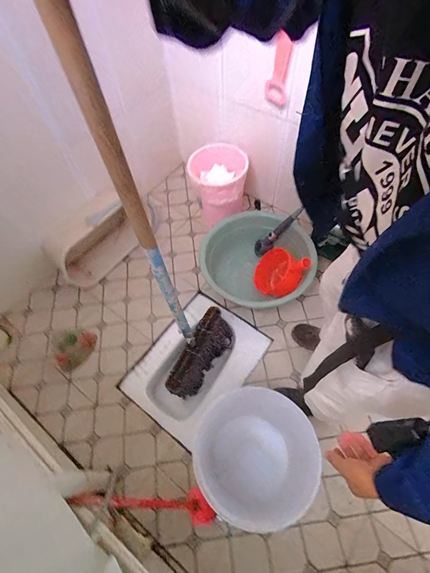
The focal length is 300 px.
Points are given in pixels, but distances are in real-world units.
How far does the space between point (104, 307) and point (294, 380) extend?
829 mm

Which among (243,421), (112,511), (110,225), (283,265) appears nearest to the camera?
(112,511)

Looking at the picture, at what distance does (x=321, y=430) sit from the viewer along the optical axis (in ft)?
3.29

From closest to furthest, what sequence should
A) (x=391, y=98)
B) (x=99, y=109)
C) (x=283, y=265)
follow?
(x=391, y=98) → (x=99, y=109) → (x=283, y=265)

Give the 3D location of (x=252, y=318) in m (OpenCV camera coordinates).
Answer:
(0.154, 0.133, 1.220)

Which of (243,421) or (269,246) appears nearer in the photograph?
(243,421)

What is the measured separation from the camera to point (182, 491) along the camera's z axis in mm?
919

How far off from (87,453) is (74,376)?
0.914ft

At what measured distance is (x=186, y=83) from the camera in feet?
3.98

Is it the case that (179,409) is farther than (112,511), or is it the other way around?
(179,409)

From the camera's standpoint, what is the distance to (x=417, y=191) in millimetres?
186

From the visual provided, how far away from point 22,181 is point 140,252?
20.75 inches

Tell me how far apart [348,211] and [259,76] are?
97.9cm

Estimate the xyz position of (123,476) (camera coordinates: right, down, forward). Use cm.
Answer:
(-28.5, 59.0, 92.8)

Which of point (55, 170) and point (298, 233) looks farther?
point (298, 233)

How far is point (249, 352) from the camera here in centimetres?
115.7

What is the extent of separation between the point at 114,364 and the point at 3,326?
0.50 m

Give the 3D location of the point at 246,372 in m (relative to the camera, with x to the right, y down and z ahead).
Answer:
(0.119, 0.321, 1.118)

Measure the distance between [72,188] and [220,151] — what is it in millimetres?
646

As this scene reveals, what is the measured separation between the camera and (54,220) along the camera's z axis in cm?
129.3

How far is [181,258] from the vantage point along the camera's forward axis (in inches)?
55.91

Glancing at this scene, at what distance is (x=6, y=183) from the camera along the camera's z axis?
100.5 centimetres

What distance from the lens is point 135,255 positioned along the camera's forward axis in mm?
1399
